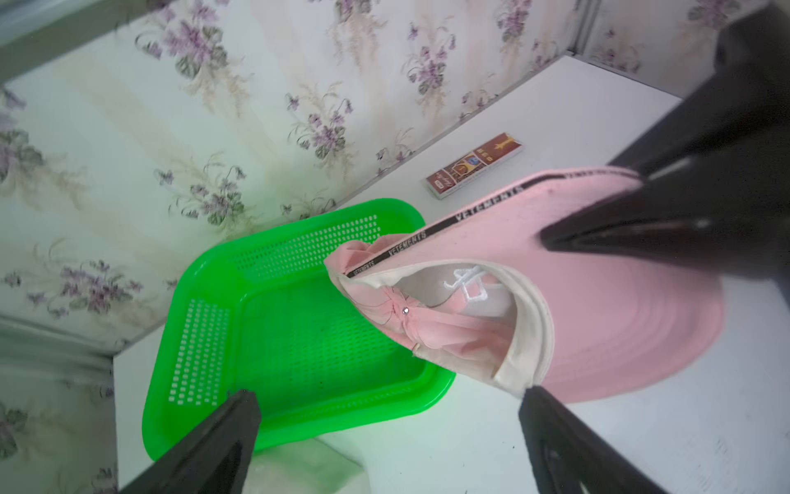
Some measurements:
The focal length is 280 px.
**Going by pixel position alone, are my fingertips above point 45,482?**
Yes.

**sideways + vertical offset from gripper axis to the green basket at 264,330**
Left: 20.2 centimetres / down: 23.1 centimetres.

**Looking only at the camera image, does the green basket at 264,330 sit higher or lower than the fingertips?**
Higher.

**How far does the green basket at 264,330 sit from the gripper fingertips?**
41.4 centimetres.

